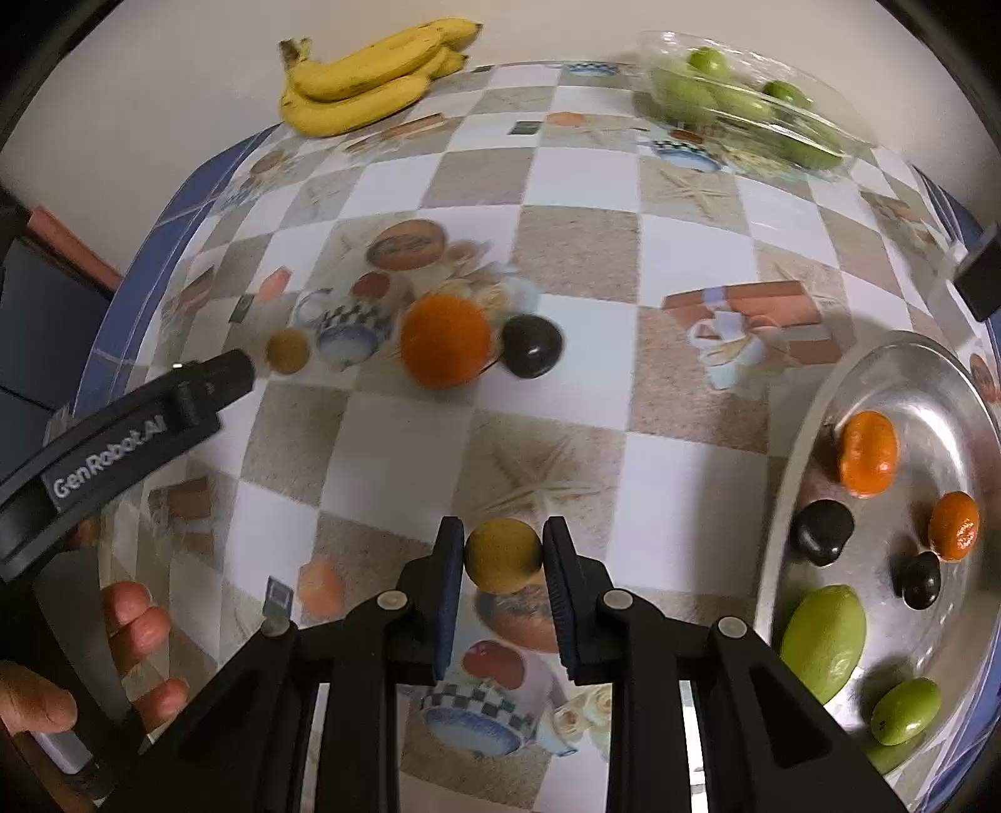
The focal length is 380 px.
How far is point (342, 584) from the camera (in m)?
0.159
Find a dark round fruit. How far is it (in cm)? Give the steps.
Location: (530, 339)
Edges: (531, 378), (533, 315)
Size in pixels = √((533 − 531)² + (378 − 315)²) = 63 px
Real size ≈ 2.6 cm
Depth = focal length × real size / size in pixels = 380 × 2.6 / 63 = 15.7 cm
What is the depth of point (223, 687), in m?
0.045
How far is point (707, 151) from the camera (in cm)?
18.2
